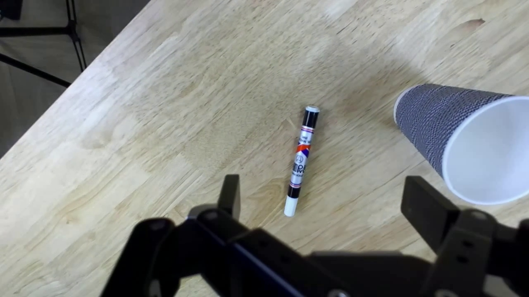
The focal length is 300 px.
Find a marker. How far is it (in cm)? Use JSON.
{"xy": [311, 109], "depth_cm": 33.9}
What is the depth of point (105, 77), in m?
0.34
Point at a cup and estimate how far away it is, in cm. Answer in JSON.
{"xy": [463, 125], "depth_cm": 22.0}
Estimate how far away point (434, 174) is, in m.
0.38
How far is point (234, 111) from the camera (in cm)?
35.6
